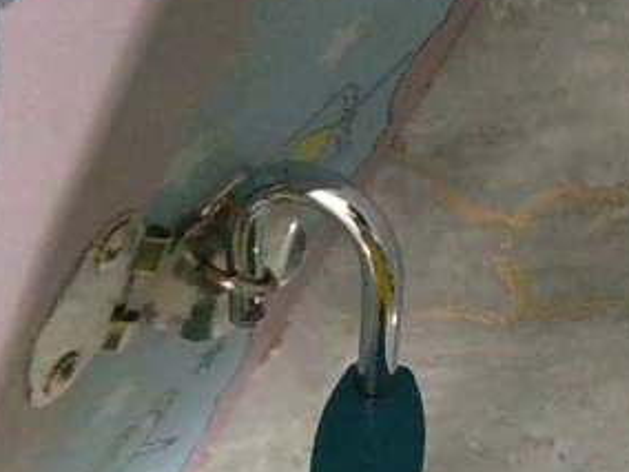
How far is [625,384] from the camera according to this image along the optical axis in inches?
4.86

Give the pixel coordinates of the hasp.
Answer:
(109, 300)

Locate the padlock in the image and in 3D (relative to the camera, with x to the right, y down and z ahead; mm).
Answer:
(368,459), at (5, 22, 85)

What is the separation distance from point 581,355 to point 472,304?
1.8 centimetres

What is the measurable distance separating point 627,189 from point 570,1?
1.05 inches

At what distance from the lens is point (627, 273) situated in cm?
12.0

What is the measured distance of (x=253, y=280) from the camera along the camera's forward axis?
0.08 metres

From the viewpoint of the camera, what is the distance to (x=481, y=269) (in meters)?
0.13

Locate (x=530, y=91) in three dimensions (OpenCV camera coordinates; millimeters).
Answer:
(30, -20, 121)

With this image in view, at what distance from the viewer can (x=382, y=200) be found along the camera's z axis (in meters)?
0.14

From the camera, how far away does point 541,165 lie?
12.3cm

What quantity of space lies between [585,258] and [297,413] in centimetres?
5.9

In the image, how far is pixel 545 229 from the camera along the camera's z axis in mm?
124

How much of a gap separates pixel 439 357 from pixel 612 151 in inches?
1.67

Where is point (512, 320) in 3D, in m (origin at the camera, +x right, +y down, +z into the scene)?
(0.030, 0.013, 0.130)

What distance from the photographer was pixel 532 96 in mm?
121
